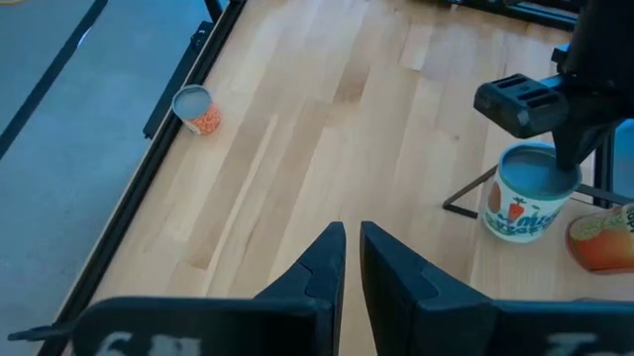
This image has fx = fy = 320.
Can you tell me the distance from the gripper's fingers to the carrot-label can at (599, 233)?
347 mm
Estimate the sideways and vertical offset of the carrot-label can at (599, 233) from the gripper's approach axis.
273 mm to the right; 105 mm down
